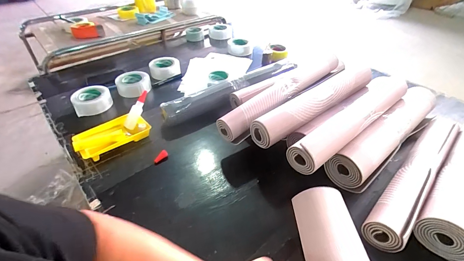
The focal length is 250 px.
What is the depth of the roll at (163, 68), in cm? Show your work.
Opposite edges: (149, 68), (180, 68)
True size ≈ 13.6 cm
Size in the image = 180 - 149 = 31 px
Distance = focal length * true size / size in the image = 250 * 13.6 / 31 = 109.7 cm
